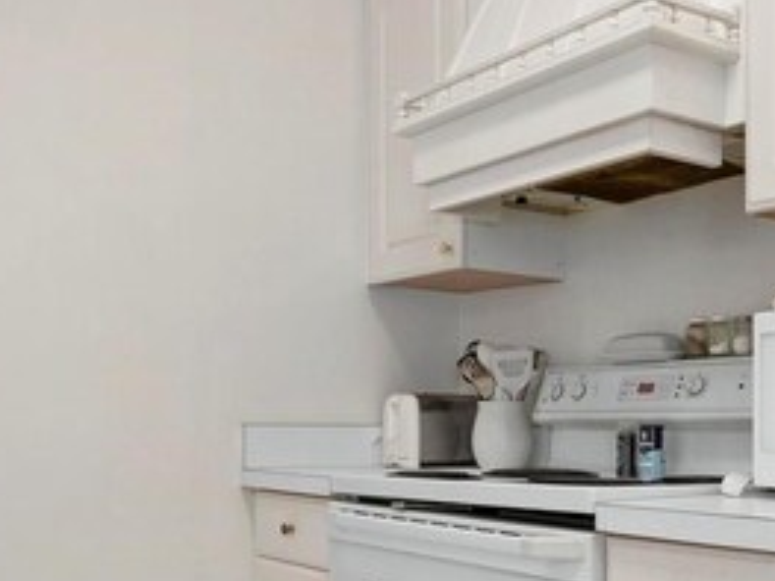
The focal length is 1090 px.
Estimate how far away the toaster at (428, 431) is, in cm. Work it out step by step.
Edges: (380, 431), (471, 431)
Physical span ≈ 22.7 cm
Span in pixels = 471 − 380 = 91 px
Depth = focal length × physical span / span in pixels = 1090 × 22.7 / 91 = 271.9 cm
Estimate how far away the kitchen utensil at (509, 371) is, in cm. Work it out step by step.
Edges: (477, 358), (542, 358)
Physical span ≈ 15.1 cm
Span in pixels = 542 − 477 = 65 px
Depth = focal length × physical span / span in pixels = 1090 × 15.1 / 65 = 253.2 cm
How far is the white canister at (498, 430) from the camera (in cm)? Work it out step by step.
Edges: (502, 397), (502, 472)
Physical span ≈ 17.6 cm
Span in pixels = 472 − 397 = 75 px
Depth = focal length × physical span / span in pixels = 1090 × 17.6 / 75 = 255.8 cm
